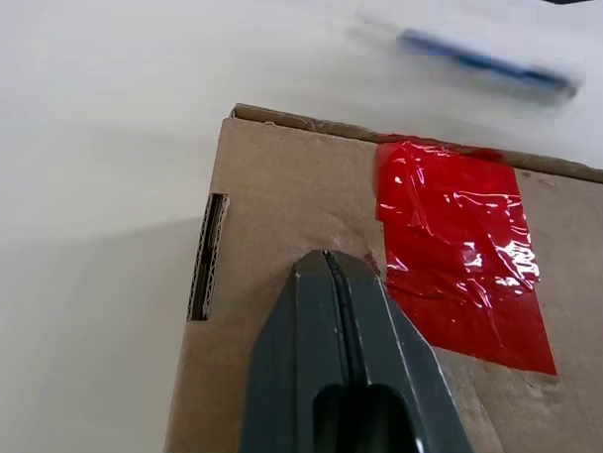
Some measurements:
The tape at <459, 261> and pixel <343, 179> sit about 0.038 m from each other.
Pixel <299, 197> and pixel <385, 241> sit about 0.026 m from each other.
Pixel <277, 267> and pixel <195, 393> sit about 0.033 m from each other.
